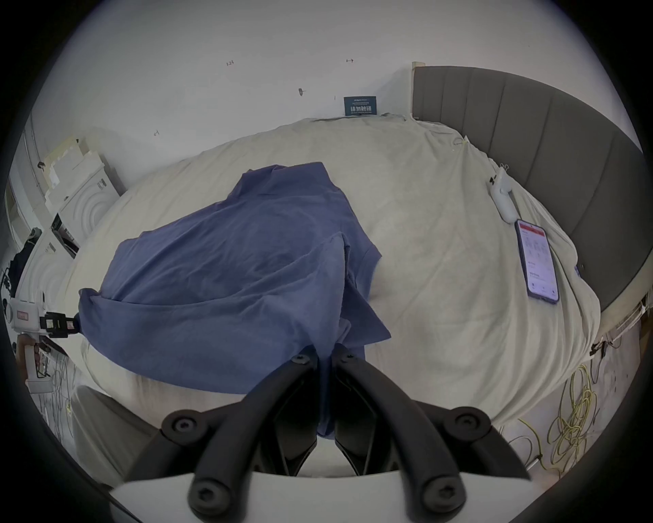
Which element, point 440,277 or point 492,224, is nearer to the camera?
point 440,277

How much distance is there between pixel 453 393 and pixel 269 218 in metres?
0.330

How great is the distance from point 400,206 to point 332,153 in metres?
0.259

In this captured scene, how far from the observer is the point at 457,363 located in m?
0.152

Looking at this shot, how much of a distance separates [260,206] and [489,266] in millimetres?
372

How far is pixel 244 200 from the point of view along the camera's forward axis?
0.328m

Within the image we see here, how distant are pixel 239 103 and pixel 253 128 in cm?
18.0

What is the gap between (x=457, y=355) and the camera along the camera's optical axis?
15.7 centimetres

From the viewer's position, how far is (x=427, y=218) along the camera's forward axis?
0.272 metres

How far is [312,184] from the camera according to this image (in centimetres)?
32.7

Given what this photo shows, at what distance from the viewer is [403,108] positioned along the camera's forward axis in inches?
31.82

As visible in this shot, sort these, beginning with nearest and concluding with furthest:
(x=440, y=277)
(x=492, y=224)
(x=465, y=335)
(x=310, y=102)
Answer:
(x=465, y=335)
(x=440, y=277)
(x=492, y=224)
(x=310, y=102)

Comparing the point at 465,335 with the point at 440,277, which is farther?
the point at 440,277

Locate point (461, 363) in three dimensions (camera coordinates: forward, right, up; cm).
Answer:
(15.1, 13.9, -10.5)

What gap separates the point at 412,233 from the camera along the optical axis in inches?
10.21

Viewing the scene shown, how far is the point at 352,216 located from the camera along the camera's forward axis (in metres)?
0.271

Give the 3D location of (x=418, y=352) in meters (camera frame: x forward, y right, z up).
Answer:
(0.169, 0.093, -0.092)

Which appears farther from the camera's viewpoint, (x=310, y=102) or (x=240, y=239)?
(x=310, y=102)

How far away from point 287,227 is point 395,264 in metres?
0.157

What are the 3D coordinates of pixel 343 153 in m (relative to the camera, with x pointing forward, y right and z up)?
(0.437, 0.042, 0.273)

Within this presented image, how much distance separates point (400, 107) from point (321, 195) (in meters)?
1.000

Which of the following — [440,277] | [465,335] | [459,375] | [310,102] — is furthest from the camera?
[310,102]

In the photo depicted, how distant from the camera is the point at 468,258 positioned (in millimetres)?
221
